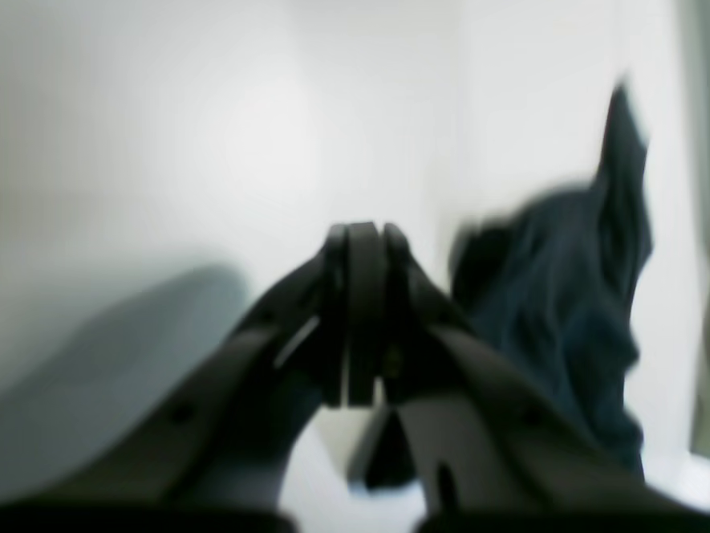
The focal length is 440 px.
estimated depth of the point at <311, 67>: 144 mm
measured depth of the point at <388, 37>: 169 mm
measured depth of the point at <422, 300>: 91 mm
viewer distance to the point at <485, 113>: 217 mm
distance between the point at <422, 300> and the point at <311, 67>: 94 mm
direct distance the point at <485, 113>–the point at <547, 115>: 75 mm
